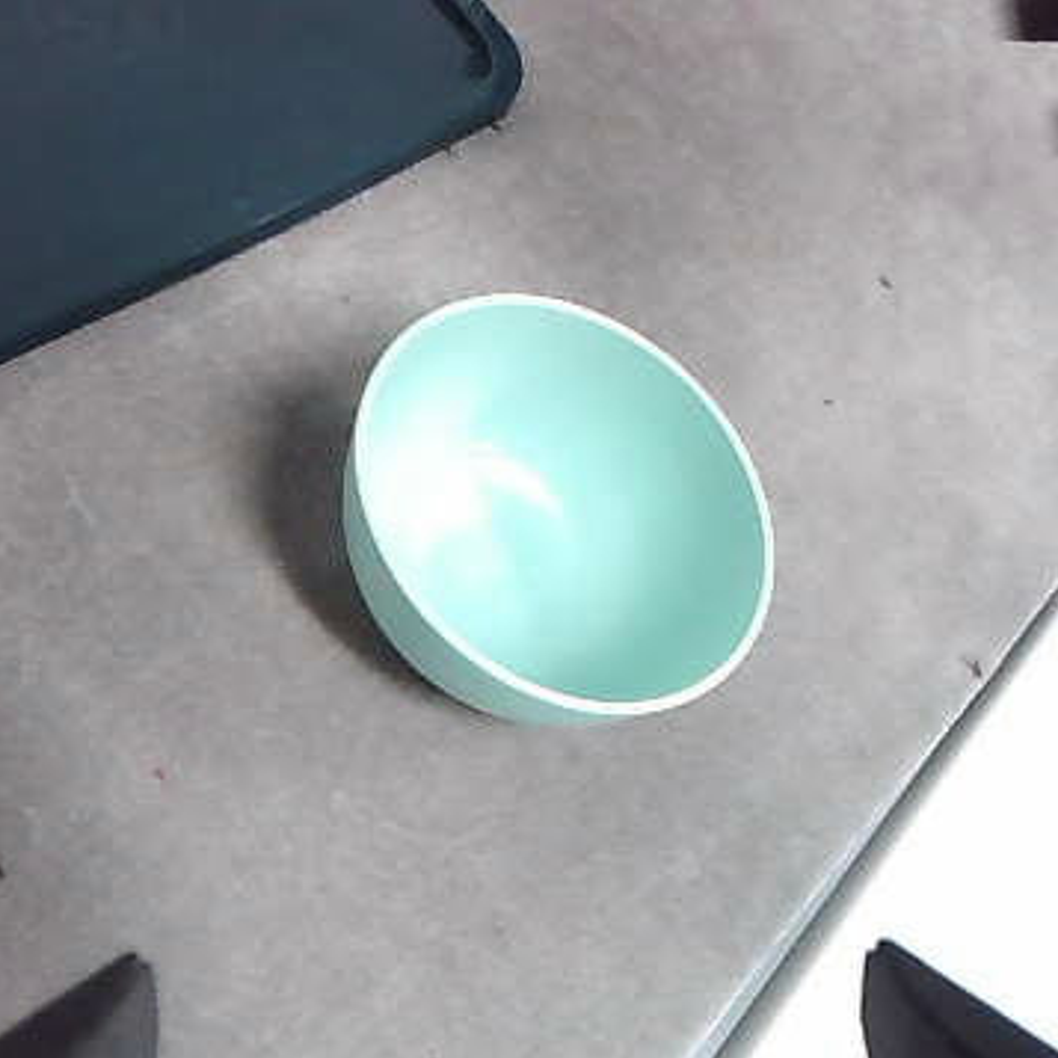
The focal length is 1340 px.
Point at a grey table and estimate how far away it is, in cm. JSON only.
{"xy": [137, 840], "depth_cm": 31.9}
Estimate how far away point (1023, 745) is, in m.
0.46
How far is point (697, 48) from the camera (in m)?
0.53
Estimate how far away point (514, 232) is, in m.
0.45
